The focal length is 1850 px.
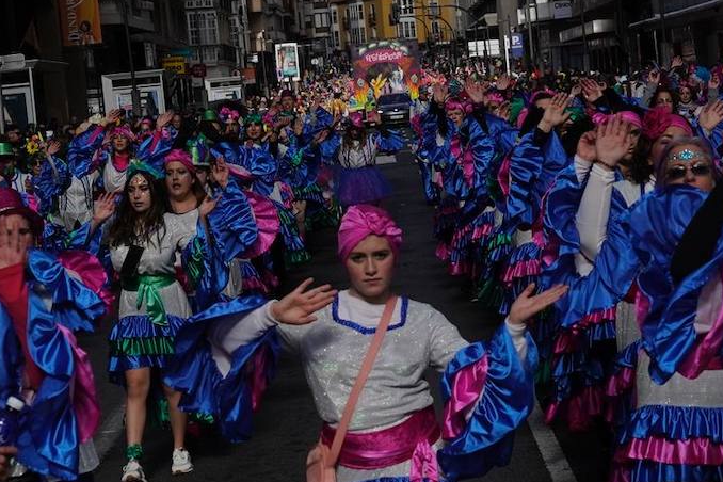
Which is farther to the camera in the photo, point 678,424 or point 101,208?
point 101,208

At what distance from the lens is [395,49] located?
65952 millimetres

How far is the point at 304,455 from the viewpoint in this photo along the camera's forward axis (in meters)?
11.1

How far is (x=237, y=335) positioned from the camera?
6.11 metres

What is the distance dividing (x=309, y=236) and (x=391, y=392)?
78.5ft

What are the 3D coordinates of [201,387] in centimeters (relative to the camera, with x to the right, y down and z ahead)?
(-54, 49, 617)

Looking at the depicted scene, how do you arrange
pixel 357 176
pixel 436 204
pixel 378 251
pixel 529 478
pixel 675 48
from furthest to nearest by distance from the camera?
pixel 675 48 → pixel 436 204 → pixel 529 478 → pixel 357 176 → pixel 378 251

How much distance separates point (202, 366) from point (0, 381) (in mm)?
1008

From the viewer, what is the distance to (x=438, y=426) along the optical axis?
6.00m

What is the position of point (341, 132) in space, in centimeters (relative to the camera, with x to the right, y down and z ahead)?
(-34, -184, 3156)

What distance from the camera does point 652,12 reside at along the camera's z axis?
248ft

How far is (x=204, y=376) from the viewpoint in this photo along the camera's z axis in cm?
618

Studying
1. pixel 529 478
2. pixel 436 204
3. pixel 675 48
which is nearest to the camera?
pixel 529 478

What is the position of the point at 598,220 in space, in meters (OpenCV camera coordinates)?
(1.05, -0.09, 8.19)

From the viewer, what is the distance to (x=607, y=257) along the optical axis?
7.56 meters

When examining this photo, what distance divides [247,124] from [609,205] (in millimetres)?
19367

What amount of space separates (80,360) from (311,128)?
98.4 ft

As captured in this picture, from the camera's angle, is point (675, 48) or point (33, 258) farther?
point (675, 48)

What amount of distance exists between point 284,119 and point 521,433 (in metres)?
23.0

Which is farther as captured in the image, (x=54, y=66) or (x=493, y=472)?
(x=54, y=66)

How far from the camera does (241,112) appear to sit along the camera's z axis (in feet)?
108

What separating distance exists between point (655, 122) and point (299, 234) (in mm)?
15743

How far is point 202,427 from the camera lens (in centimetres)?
1237
